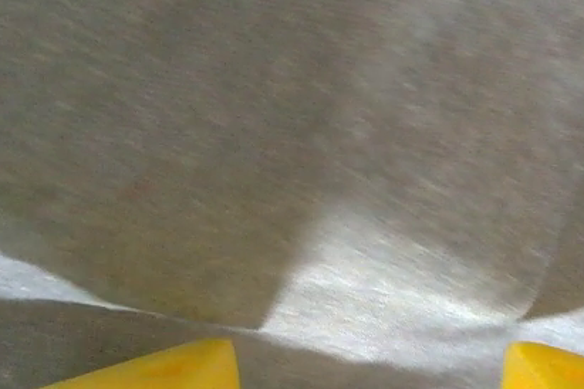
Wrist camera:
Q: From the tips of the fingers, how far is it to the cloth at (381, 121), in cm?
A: around 4.2 cm
